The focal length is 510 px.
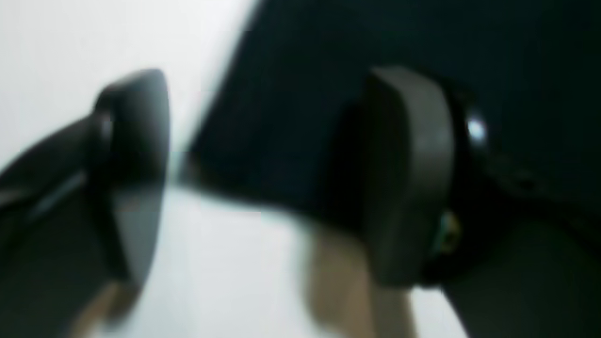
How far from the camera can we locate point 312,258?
0.122m

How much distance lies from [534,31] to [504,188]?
0.247ft

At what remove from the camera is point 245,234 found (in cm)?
12.2

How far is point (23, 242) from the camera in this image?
0.068 meters

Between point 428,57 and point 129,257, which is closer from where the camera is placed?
point 129,257

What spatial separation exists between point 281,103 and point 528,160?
63 millimetres

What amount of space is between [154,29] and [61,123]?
0.109 feet

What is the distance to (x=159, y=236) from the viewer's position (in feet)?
0.394

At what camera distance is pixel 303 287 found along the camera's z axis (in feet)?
0.396

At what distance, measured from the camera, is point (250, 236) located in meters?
0.122

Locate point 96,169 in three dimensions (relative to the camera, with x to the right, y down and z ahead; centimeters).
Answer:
(-3.3, 0.0, 8.0)

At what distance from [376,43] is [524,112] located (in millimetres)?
41

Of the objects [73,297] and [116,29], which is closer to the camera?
[73,297]

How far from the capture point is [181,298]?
0.390 feet

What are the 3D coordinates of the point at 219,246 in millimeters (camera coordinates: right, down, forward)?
(-19, 18, 121)

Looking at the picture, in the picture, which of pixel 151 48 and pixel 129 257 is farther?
pixel 151 48

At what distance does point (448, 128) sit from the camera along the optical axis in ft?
0.284

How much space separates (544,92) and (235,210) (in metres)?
0.084

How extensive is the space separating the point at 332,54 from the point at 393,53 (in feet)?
0.052

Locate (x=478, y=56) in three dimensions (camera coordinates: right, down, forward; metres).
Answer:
(0.045, -0.029, 0.132)

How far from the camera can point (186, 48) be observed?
128 mm
